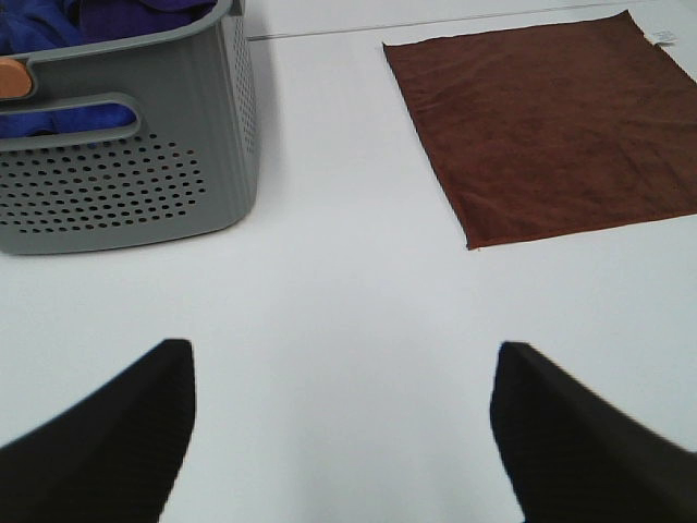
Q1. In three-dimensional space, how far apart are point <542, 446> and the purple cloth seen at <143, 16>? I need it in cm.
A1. 52.6 centimetres

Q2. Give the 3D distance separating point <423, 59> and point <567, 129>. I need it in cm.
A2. 19.3 centimetres

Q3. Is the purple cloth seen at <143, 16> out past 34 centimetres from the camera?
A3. Yes

